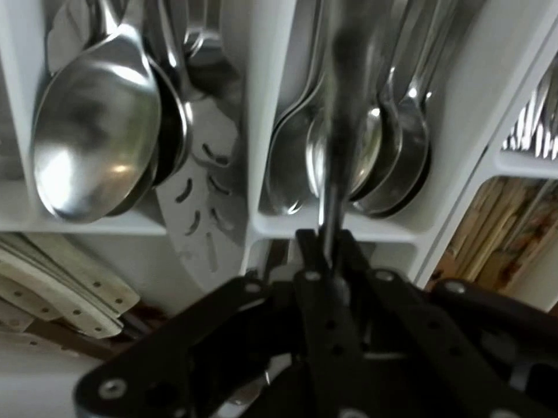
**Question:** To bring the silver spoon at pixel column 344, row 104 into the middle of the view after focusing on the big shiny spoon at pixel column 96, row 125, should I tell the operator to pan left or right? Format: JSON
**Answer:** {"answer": "right"}

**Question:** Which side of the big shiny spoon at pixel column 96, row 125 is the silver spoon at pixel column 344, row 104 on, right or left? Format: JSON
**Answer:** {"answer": "right"}

